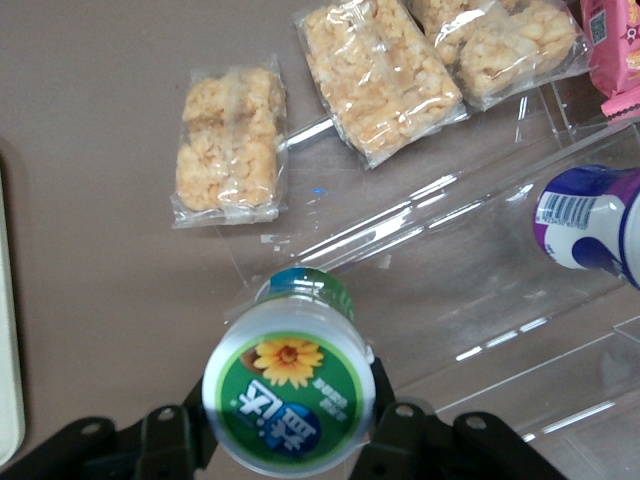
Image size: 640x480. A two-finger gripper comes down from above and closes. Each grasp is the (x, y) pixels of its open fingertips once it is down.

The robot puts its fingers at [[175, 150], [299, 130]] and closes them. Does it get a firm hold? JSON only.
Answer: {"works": true}

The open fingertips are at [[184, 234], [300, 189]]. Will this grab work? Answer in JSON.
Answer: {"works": true}

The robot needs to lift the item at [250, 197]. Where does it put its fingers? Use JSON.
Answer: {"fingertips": [[171, 135], [302, 135]]}

